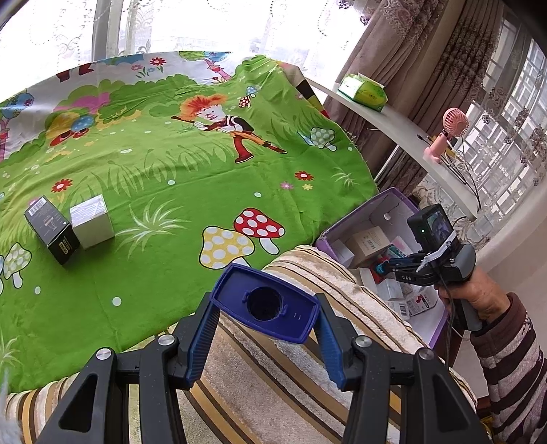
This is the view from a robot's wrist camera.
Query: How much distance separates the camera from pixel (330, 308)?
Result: 9.7 centimeters
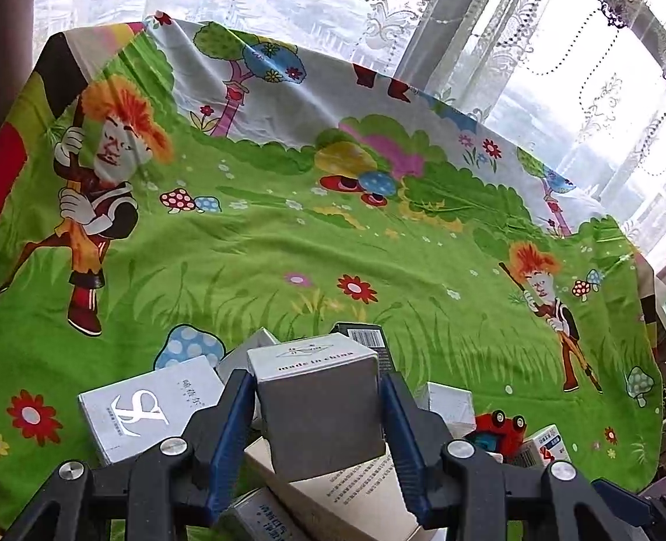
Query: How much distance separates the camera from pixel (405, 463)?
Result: 8.0 centimeters
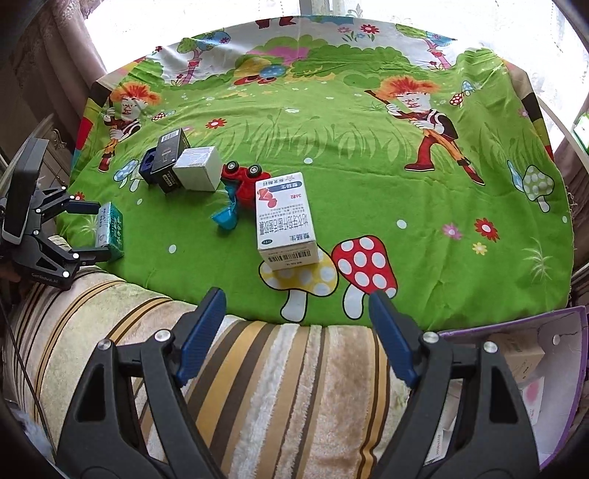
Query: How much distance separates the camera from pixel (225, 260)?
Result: 19.7 centimeters
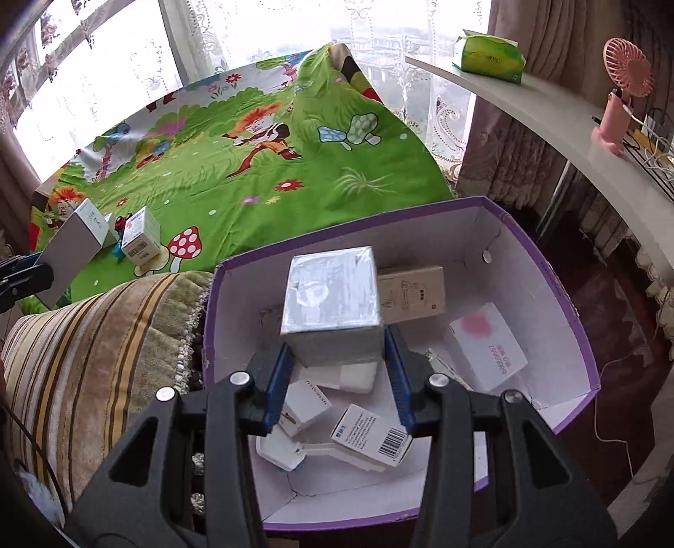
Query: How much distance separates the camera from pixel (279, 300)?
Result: 29.9 centimeters
